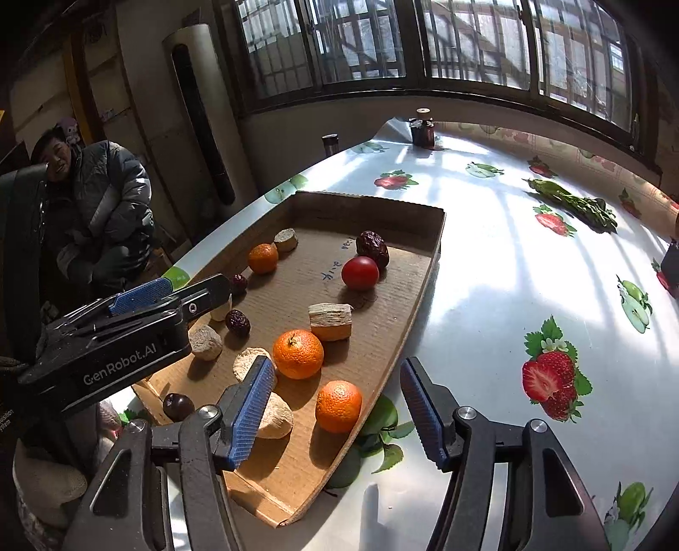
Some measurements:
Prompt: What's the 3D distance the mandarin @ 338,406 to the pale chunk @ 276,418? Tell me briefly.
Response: Best guess: 3.7 cm.

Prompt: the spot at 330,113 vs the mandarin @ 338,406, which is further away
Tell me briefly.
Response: the spot at 330,113

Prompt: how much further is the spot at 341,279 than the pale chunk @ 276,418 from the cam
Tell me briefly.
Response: 11.2 cm more distance.

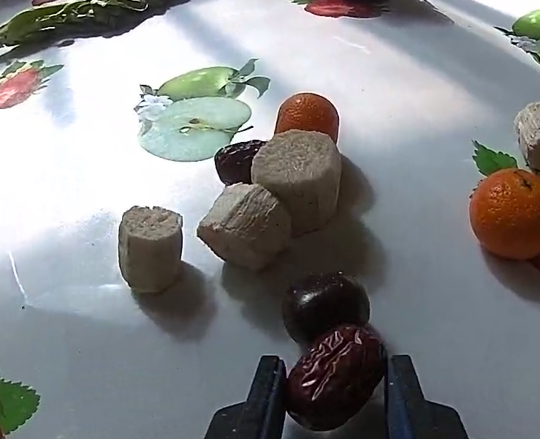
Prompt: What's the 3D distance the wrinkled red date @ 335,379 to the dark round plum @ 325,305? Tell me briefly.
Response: Best guess: 2.5 cm.

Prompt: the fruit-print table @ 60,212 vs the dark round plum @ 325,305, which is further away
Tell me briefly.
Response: the fruit-print table

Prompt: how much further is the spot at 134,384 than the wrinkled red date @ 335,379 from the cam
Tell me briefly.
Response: 2.7 cm more distance.

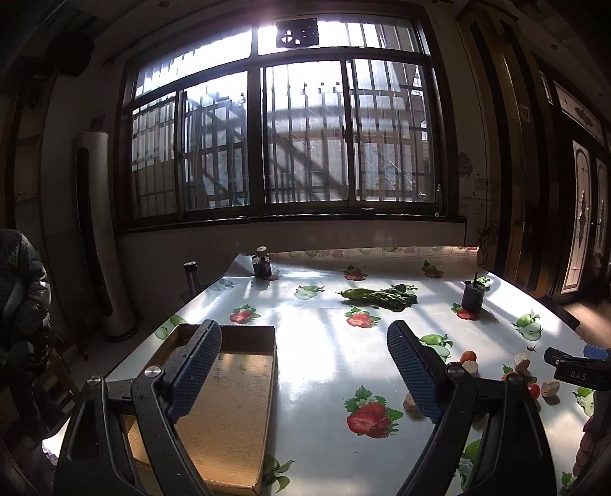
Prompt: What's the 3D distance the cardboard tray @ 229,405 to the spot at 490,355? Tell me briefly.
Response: Best guess: 44.7 cm.

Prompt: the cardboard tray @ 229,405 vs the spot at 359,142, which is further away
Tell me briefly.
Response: the spot at 359,142

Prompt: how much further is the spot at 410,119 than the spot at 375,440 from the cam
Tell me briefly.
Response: 105.1 cm more distance.

